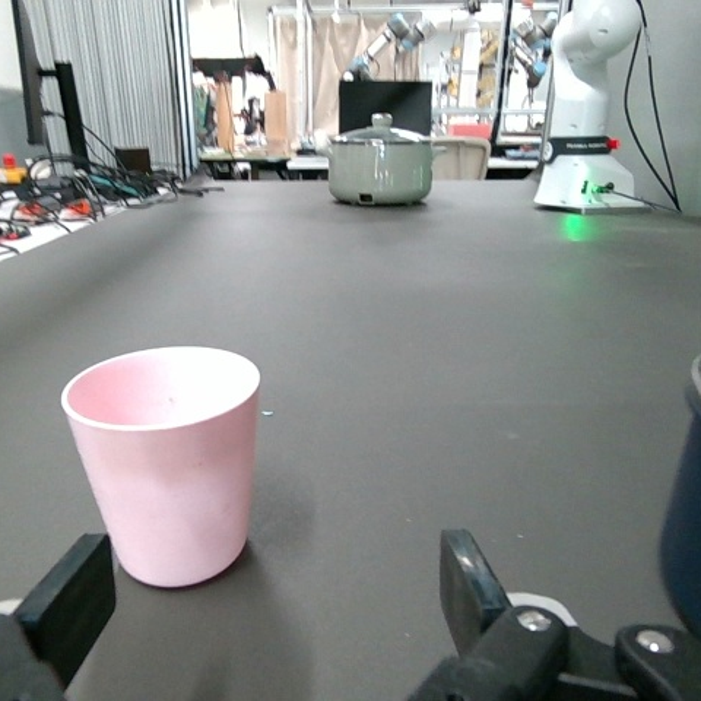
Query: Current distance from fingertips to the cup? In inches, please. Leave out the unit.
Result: 2.4
